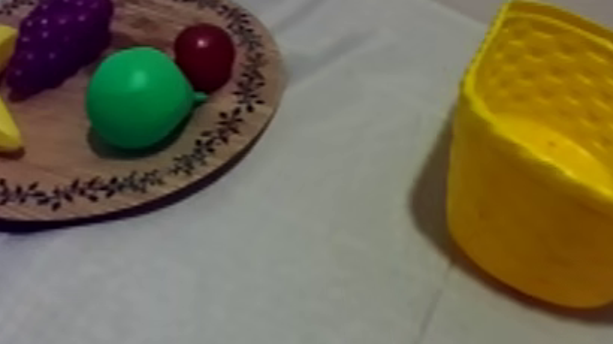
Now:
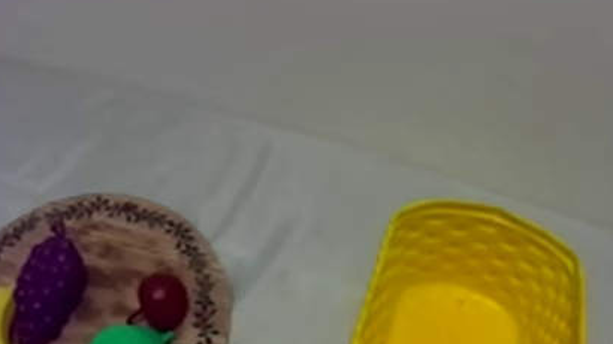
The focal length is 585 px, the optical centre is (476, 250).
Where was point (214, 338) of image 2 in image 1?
[257, 107]
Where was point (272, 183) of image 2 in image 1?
[344, 5]
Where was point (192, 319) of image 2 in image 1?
[233, 87]
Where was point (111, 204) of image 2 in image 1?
out of view
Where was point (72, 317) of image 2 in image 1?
[81, 71]
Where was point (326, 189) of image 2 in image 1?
[403, 22]
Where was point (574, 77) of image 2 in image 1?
out of view
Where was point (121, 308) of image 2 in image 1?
hidden
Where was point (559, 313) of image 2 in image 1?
out of view
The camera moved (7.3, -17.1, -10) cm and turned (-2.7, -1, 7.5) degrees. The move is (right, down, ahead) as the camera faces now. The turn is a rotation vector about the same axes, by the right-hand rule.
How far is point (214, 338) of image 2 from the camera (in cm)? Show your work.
Same point in image 1: (257, 107)
Lens distortion: too large to triangulate
Depth ≈ 46.7 cm
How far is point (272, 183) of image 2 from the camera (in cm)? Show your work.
Same point in image 1: (344, 5)
Lens distortion: too large to triangulate
Depth ≈ 61.6 cm
